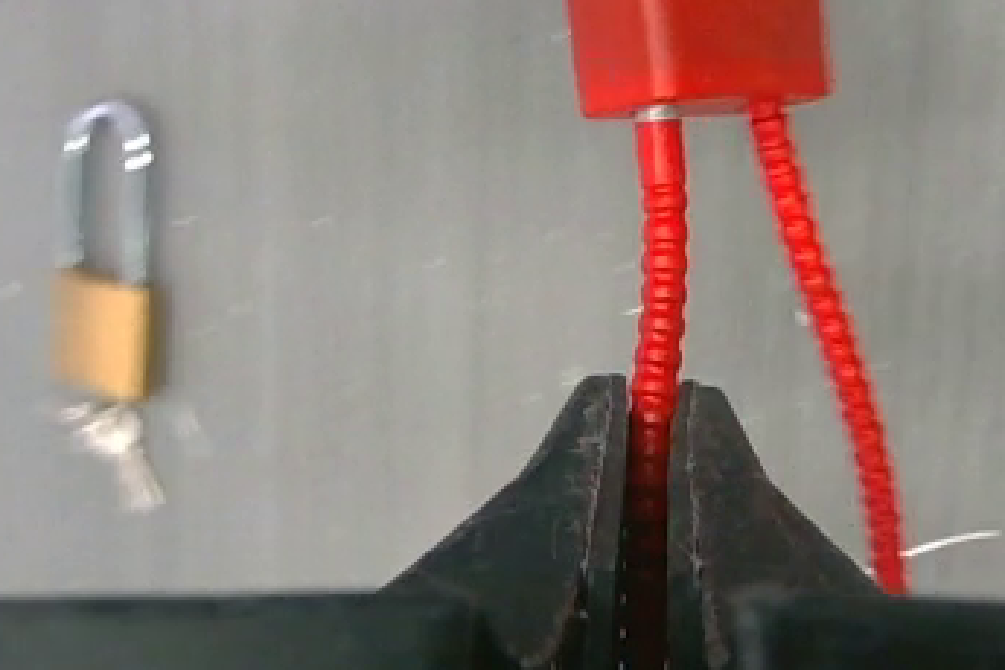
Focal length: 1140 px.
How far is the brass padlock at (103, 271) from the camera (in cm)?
44.6
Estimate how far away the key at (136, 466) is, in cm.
48.6
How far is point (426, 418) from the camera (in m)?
0.385
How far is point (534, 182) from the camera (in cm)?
35.5
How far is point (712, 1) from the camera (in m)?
0.127
